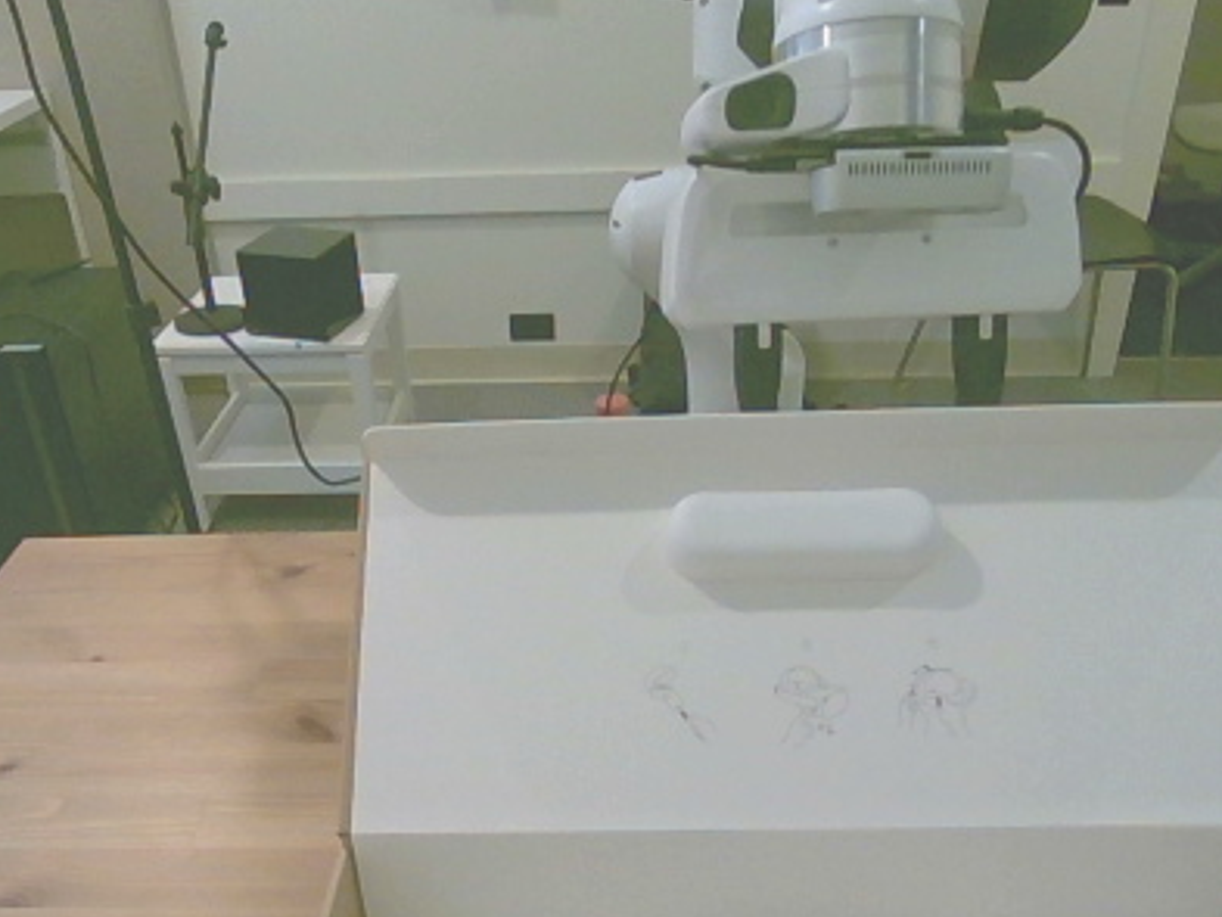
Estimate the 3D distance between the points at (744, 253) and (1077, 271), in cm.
15.9
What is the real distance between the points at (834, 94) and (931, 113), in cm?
4.4
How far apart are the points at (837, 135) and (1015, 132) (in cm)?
10.0
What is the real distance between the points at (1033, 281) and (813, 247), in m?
0.107
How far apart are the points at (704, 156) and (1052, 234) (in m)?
0.168
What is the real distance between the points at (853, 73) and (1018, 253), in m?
0.117
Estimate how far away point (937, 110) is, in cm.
54.1
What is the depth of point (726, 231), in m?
0.566
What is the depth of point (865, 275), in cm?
57.3
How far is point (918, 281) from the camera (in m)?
0.574
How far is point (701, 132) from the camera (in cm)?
54.7
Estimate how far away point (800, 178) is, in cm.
55.8
